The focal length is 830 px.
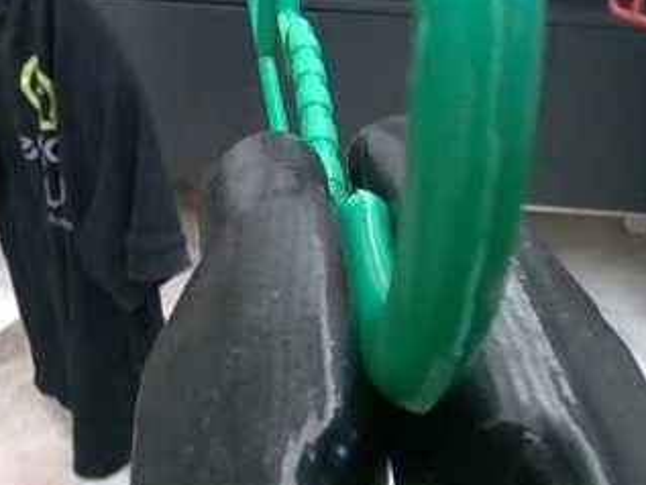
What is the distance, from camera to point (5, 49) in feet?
2.292

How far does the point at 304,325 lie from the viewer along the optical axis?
6.1cm

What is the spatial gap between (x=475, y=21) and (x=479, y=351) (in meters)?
0.024

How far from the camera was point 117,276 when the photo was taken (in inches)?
26.00

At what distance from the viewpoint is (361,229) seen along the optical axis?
0.070 meters

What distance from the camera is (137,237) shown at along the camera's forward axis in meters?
0.625

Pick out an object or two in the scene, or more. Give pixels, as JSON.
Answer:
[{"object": "green hanger", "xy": [463, 7]}]

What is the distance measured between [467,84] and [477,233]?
0.033 feet

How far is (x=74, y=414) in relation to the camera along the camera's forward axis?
83.4cm

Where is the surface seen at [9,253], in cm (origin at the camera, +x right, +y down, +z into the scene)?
(-36.7, 1.3, 92.6)

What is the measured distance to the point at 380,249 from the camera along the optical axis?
0.223 ft

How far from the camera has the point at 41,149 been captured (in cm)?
71.5

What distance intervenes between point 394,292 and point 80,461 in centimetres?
90.8

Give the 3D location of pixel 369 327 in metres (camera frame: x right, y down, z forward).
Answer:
(0.003, 0.006, 0.063)
